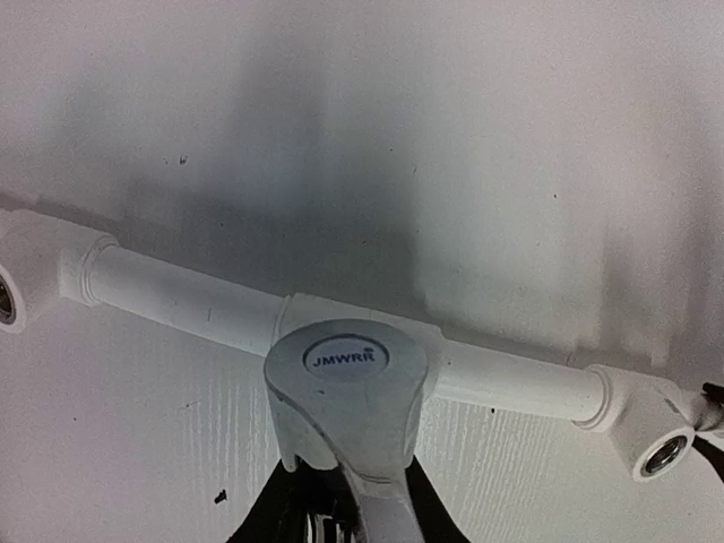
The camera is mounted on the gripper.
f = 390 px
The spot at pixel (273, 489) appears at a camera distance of 70 millimetres.
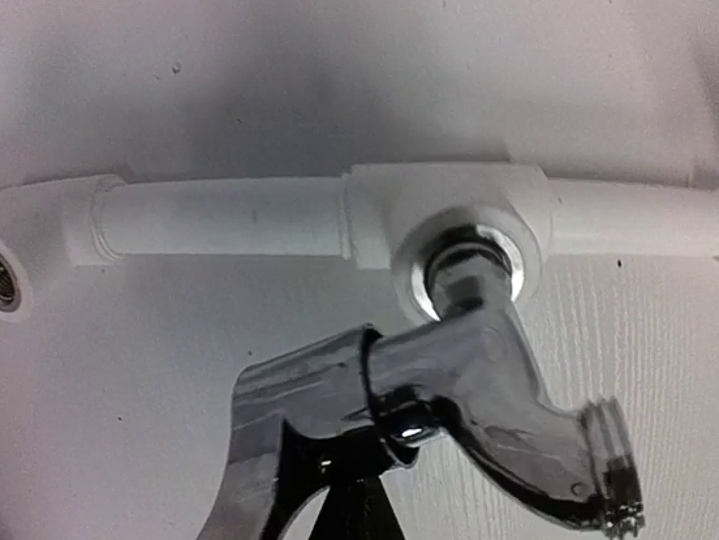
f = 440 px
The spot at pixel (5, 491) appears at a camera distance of 187 millimetres.
